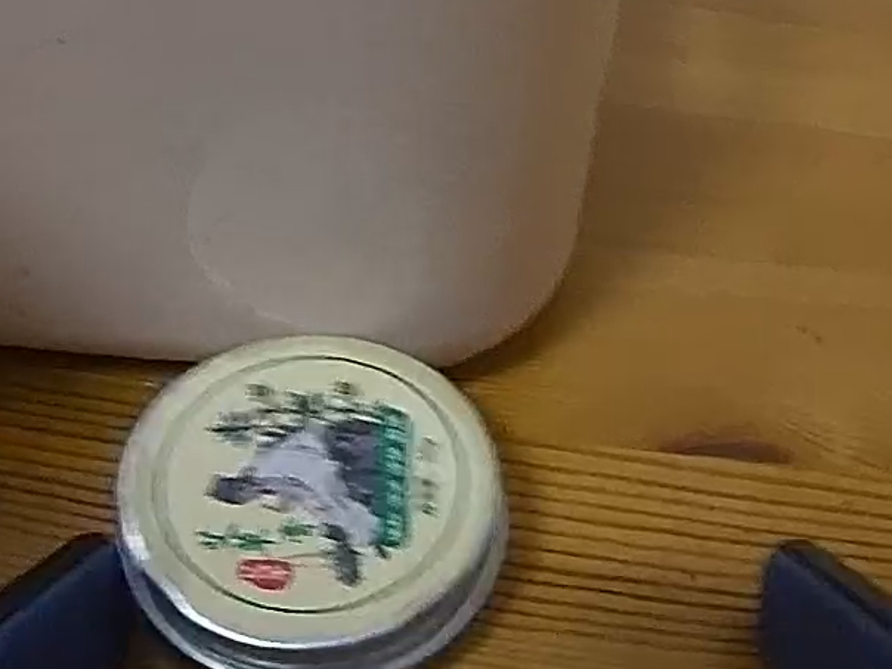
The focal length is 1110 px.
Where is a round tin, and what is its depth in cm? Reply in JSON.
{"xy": [309, 511], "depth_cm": 13.4}
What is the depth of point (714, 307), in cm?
20.4
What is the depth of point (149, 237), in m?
0.153
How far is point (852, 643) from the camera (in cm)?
11.0
